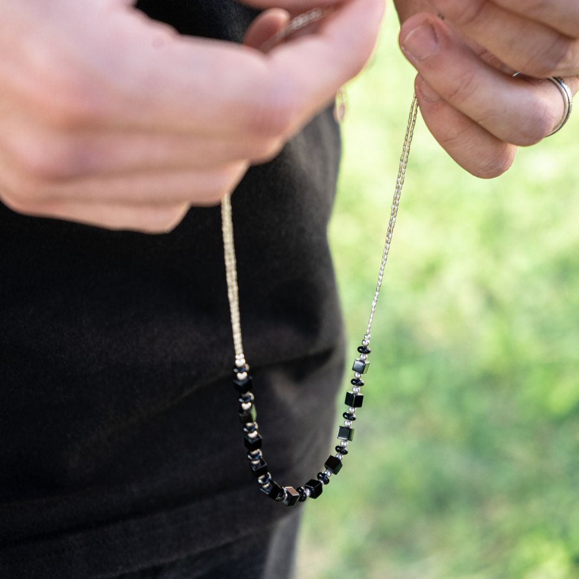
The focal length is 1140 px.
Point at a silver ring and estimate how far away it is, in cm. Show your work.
Location: (565, 101)
Edge pixels: (561, 78), (562, 127)
Size in pixels = sqrt((562 - 561)**2 + (127 - 78)**2) = 49 px
Actual size ~ 1.7 cm
Depth = focal length * actual size / size in pixels = 1140 * 1.7 / 49 = 39.6 cm
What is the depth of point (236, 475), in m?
0.43
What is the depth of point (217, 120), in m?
0.29
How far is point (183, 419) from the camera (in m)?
0.42
